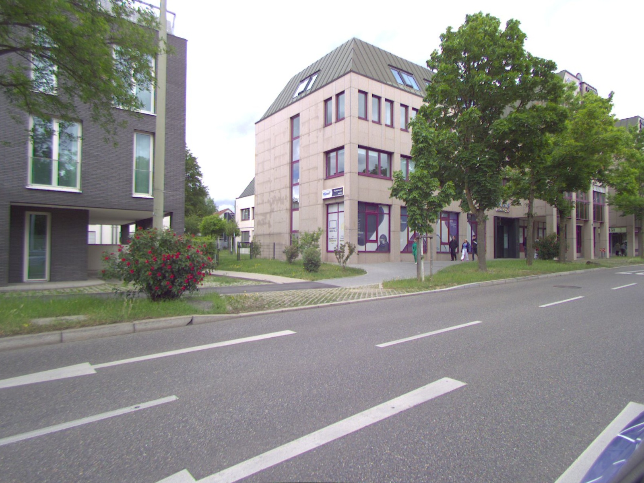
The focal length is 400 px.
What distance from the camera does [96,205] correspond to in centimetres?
1541

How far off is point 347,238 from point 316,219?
3.27 m

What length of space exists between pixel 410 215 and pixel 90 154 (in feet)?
41.3

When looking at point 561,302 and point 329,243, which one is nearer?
point 561,302

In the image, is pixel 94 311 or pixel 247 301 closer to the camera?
pixel 94 311

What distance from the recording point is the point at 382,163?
94.7ft

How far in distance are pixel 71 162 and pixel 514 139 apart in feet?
61.0

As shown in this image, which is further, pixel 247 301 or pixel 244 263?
pixel 244 263

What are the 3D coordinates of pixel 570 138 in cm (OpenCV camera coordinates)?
(1215, -483, 1988)

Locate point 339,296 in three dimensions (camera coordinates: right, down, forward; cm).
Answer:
(48, 141, 1080)

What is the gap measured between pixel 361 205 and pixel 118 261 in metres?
17.7

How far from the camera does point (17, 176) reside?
1388 centimetres

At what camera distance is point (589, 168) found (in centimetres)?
2521

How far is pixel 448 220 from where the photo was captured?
29.7 m

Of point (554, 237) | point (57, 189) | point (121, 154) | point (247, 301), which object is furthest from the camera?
point (554, 237)

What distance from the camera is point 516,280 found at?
51.4ft

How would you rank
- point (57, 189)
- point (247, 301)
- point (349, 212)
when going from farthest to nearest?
point (349, 212) → point (57, 189) → point (247, 301)

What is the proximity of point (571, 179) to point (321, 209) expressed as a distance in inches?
622

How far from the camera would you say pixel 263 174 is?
3194 centimetres

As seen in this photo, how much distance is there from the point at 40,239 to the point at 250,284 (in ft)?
29.5

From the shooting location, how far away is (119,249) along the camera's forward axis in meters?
8.01

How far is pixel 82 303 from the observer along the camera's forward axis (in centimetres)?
755

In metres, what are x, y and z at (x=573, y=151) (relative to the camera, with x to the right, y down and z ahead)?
(12.87, -4.42, 20.87)
